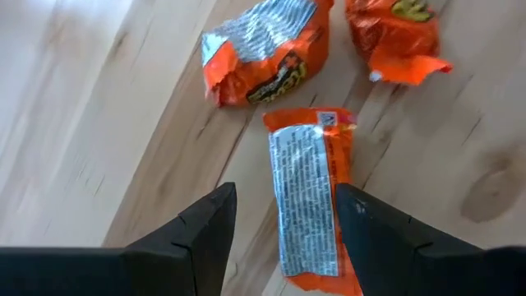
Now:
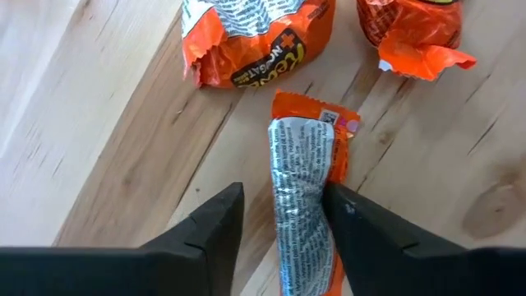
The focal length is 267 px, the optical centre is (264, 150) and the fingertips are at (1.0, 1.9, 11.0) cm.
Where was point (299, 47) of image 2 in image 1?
[302, 66]
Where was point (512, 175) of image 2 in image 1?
[504, 161]
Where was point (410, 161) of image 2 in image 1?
[408, 156]
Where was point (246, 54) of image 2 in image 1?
[257, 75]
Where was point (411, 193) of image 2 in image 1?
[412, 185]
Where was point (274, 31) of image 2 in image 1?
[279, 54]
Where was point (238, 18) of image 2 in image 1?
[249, 46]
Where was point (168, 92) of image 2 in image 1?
[193, 112]
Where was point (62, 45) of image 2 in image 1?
[100, 80]
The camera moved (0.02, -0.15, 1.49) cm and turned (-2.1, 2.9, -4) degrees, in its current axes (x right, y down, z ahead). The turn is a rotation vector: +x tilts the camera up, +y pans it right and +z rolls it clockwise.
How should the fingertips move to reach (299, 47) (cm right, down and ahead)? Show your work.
Same point in image 1: (302, 66)
Lens distortion: small
Corrected for the turn = (302, 66) rotated by (2.1, -2.9, 4) degrees = (295, 58)
Disparity in y = 58 - 47 = 11 px
Pixels from centre = 58 - 150 = -92 px
Depth = (focal length · move down - pixels from centre · move ahead) / disparity = (267 · (-0.15) - (-92) · 1.49) / 11 = (-40.05 - (-137.08)) / 11 = 97.03 / 11 = 8.8 cm
Right of the camera = (x - centre x) · depth / focal length = (299 - 264) · 8.8 / 267 = 1.2 cm
Down from the camera = (y - centre y) · depth / focal length = (47 - 150) · 8.8 / 267 = -3.4 cm
Offset = (right, down, depth) - fingertips = (1.2, -3.4, 8.8) - (1.0, 1.9, 11.0) = (0.2, -5.3, -2.2) cm
Would the fingertips close on that exact spot? no
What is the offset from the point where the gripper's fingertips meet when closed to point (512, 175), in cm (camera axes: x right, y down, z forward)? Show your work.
Same point in image 1: (504, 161)
Lens distortion: small
Corrected for the turn = (504, 161) rotated by (2.1, -2.9, 4) degrees = (479, 166)
Disparity in x = 479 - 512 = -33 px
Pixels from centre = 479 - 264 = 215 px
Depth = (focal length · move right - pixels from centre · move ahead) / disparity = (267 · 0.02 - 215 · 1.49) / (-33) = (5.34 - 320.35) / (-33) = -315.01 / (-33) = 9.5 cm
Right of the camera = (x - centre x) · depth / focal length = (512 - 264) · 9.5 / 267 = 8.8 cm
Down from the camera = (y - centre y) · depth / focal length = (175 - 150) · 9.5 / 267 = 0.9 cm
Offset = (right, down, depth) - fingertips = (8.8, 0.9, 9.5) - (1.0, 1.9, 11.0) = (7.8, -1.0, -1.5) cm
Would the fingertips close on that exact spot? no
